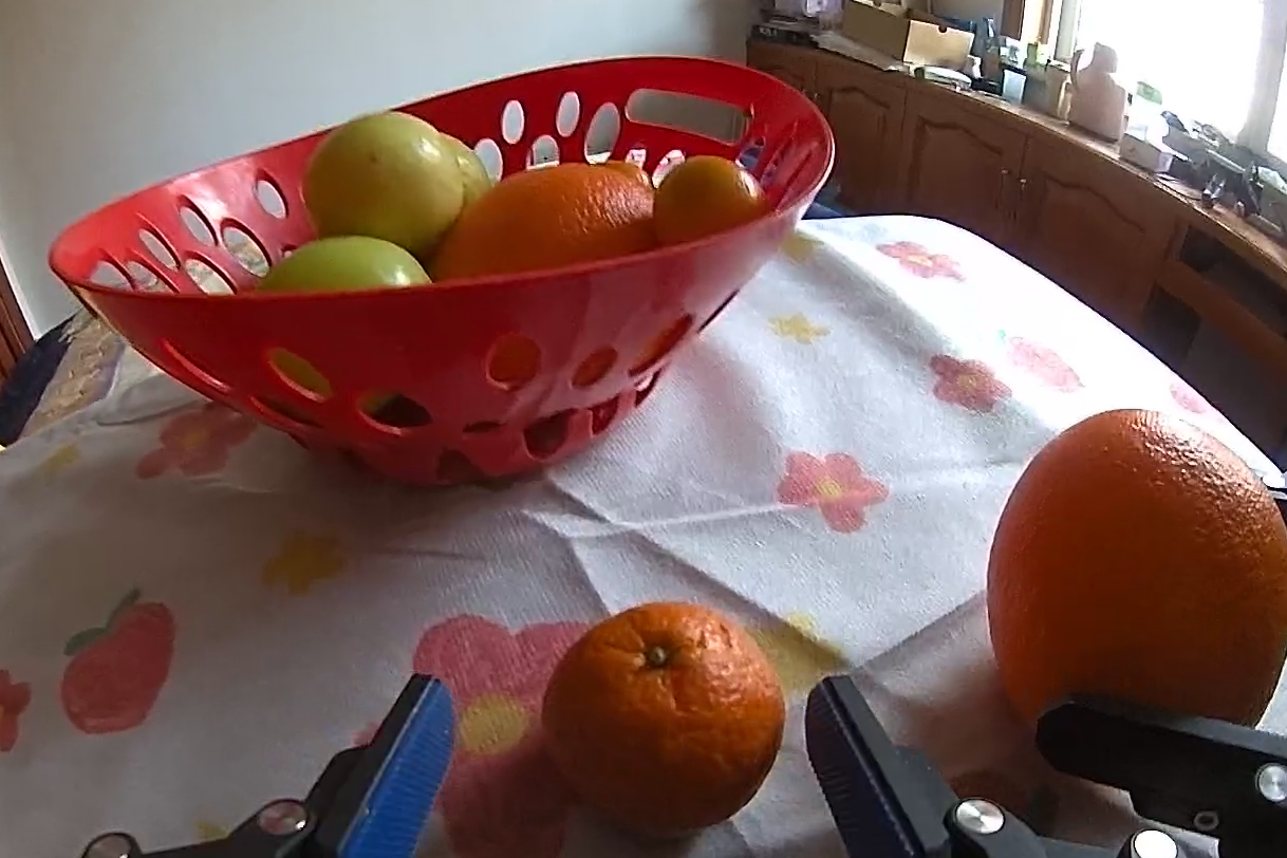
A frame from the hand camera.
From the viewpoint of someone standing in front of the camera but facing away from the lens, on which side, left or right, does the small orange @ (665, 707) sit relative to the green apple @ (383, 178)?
Right
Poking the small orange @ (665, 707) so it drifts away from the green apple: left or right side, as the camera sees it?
Left
